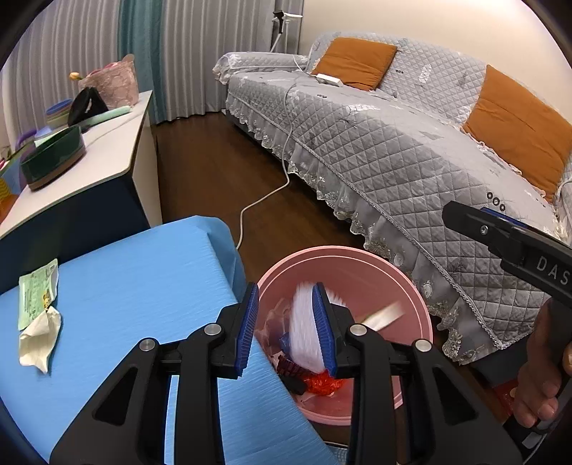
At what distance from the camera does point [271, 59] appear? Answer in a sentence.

From where the picture was taken, point [271, 59] is about 124.6 centimeters away.

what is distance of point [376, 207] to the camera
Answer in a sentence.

Point [376, 207] sits 55.4 centimeters from the camera.

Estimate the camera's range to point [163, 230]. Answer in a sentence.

From the viewpoint of this photo, point [163, 230] is 27.4 centimeters away.

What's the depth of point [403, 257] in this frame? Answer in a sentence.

From the lens, point [403, 257] is about 52.0 centimeters away.

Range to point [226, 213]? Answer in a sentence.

The z-distance from the camera to point [226, 213] is 79.5 centimeters.

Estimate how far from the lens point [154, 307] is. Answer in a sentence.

Point [154, 307] has a depth from the camera of 19.6 centimeters.

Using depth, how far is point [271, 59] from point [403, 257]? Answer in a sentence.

The straight-line distance between point [271, 59] and point [403, 257] is 158.1 centimeters.

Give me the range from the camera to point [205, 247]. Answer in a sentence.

The estimated depth of point [205, 247] from the camera is 26.3 centimeters.

